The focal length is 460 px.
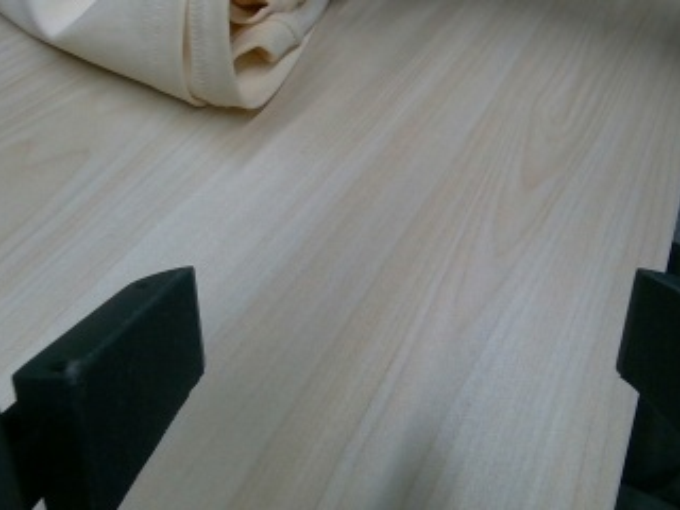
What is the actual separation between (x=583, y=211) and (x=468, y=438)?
119 mm

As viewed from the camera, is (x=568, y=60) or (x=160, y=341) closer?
(x=160, y=341)

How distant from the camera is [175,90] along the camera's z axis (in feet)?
0.681

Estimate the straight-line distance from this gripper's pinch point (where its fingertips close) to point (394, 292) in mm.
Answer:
64

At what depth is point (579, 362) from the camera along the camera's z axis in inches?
6.55

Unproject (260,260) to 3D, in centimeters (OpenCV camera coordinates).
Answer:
(-3.0, 0.2, 17.9)

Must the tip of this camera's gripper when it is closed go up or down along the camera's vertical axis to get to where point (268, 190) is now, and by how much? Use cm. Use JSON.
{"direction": "up", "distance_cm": 3.5}

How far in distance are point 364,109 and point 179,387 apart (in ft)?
0.574

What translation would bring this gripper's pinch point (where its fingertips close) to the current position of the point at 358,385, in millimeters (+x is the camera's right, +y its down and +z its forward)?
(-11, 37, 45)

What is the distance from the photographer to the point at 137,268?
17.4 cm

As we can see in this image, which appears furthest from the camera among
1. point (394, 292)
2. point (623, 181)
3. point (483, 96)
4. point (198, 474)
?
point (483, 96)

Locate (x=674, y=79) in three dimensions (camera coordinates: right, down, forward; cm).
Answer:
(19.9, -10.4, 25.9)

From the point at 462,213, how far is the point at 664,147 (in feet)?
0.417

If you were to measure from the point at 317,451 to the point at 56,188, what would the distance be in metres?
0.144

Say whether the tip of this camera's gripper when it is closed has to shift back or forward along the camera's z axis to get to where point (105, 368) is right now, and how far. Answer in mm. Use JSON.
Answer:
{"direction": "back", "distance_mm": 47}

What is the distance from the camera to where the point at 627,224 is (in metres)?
0.202

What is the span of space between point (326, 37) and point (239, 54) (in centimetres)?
6.2

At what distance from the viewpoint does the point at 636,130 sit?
9.23 inches

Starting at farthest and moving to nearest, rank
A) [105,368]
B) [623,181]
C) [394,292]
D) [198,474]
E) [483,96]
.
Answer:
[483,96]
[623,181]
[394,292]
[198,474]
[105,368]

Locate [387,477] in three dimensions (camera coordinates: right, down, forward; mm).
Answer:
(15, 69, 143)

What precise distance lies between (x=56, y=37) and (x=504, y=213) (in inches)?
8.56

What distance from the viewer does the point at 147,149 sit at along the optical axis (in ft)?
0.663

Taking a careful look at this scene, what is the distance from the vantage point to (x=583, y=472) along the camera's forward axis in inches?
5.77

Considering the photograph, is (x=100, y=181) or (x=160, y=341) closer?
(x=160, y=341)

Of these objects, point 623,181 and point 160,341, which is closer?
point 160,341

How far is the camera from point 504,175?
0.694 ft

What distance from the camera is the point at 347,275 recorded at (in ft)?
0.586
